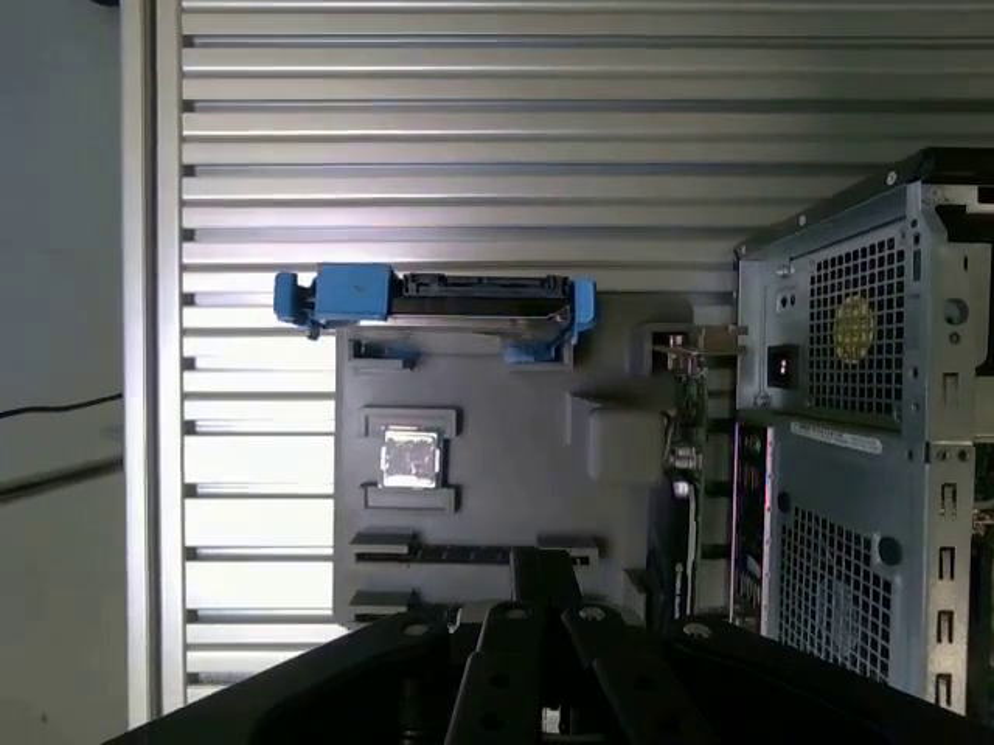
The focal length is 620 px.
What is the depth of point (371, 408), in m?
0.36
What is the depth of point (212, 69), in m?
0.38
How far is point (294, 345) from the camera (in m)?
0.38
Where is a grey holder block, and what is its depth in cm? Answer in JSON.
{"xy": [381, 497], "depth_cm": 36.2}
